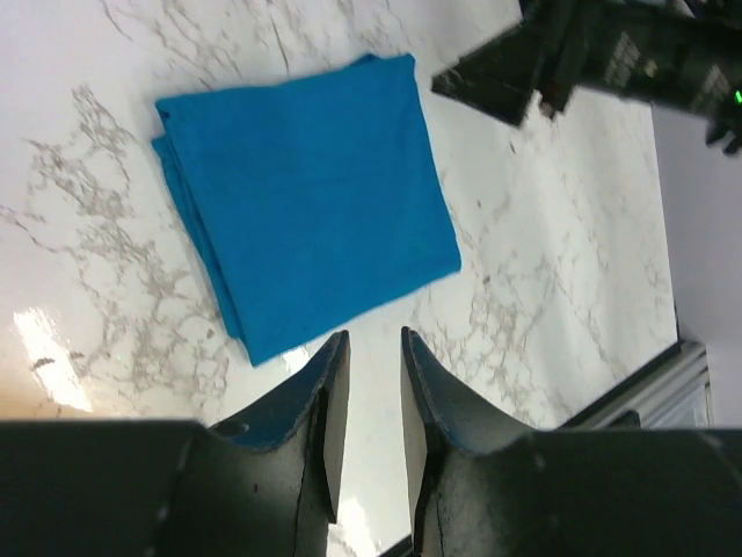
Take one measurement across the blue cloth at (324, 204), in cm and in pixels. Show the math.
Actual span ≈ 22.8 cm
Opposite edges: (191, 236), (436, 178)
Apparent span = √((436 − 191)² + (236 − 178)²) = 252 px
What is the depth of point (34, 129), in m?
0.301
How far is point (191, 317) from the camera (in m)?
0.360
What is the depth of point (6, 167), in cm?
29.6
